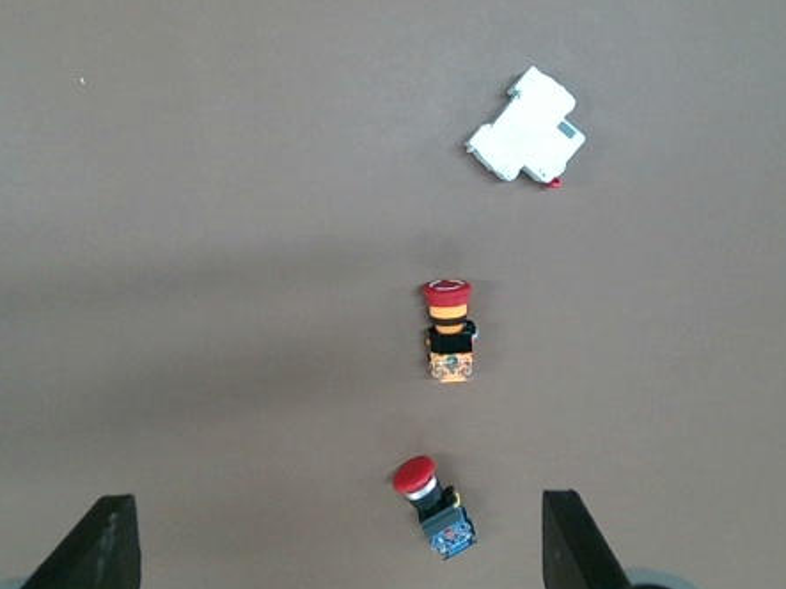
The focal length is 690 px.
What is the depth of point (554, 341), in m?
0.563
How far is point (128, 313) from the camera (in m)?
0.560
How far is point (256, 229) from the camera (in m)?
0.551
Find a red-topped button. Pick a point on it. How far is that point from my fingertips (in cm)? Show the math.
Where the fingertips would meet: pixel (340, 504), depth ≈ 16.4 cm
Red-topped button: pixel (414, 474), depth ≈ 55.6 cm
Forward = object depth − fingertip depth = 55.6 − 16.4 = 39.2 cm
Right of the fingertips ≈ 3.4 cm
Down from the fingertips ≈ 11.8 cm
Distance = √(forward² + right² + down²) = √(39.2² + 3.4² + 11.8²) = 41.1 cm
